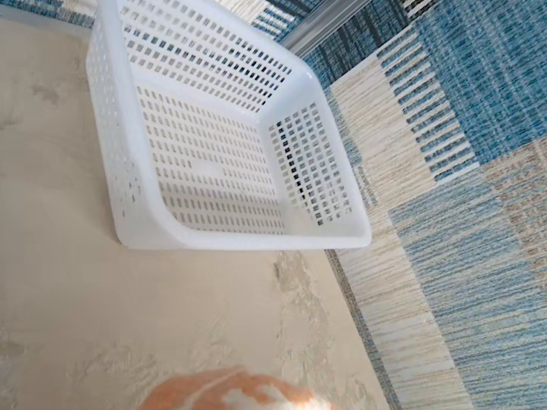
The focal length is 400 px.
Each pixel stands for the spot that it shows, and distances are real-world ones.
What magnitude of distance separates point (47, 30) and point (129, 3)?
0.086m

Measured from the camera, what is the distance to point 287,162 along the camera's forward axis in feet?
1.938

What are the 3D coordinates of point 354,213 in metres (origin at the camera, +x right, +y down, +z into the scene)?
(0.108, 0.011, 0.535)

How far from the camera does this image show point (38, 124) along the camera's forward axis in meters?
0.342

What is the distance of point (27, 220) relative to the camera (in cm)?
30.2

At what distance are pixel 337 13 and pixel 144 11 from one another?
1.112 ft

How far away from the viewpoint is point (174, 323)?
36.4 centimetres

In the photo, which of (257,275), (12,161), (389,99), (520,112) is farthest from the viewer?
(389,99)

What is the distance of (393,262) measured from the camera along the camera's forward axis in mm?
635

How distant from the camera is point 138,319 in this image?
33.8cm

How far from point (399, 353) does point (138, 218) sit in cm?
50.4

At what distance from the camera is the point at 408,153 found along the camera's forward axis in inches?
23.91

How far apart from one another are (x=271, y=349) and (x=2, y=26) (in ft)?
1.294

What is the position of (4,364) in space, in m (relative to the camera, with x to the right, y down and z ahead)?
(-0.176, 0.098, 0.252)

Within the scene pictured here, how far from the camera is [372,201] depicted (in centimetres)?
64.7

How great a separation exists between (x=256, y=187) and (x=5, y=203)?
30.6 cm

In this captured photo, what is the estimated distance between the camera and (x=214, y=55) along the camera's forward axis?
48.3 centimetres

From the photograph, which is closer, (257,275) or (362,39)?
(257,275)

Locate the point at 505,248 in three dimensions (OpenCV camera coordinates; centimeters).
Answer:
(31.5, 5.6, 54.2)

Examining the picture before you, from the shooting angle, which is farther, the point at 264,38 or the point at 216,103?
the point at 216,103

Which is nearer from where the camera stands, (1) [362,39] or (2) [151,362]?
(2) [151,362]

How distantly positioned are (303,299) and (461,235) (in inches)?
9.60

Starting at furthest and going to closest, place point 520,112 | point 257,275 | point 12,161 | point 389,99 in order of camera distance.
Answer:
point 389,99 → point 520,112 → point 257,275 → point 12,161
